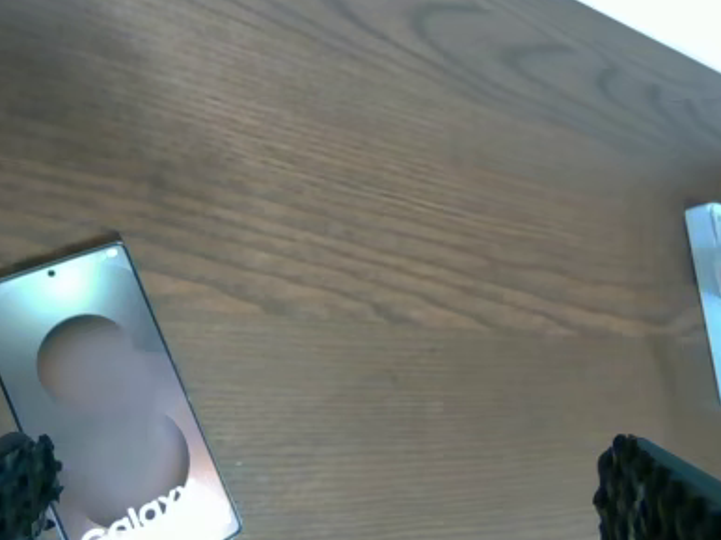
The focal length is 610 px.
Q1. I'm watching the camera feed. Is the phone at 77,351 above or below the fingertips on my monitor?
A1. above

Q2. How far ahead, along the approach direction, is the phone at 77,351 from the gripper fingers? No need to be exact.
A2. 17 cm

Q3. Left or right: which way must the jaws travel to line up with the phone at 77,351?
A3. left

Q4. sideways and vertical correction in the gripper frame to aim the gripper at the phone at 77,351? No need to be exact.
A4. left: 12 cm, down: 10 cm

